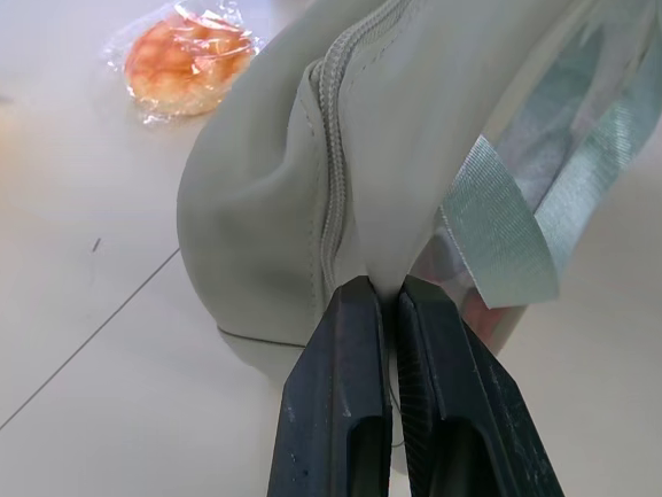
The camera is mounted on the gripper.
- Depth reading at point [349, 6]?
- 0.115 meters
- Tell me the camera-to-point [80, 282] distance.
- 0.270 meters
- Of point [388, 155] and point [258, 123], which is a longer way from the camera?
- Point [258, 123]
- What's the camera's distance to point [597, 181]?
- 0.182 meters
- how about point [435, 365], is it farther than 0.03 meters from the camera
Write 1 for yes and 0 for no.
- 1
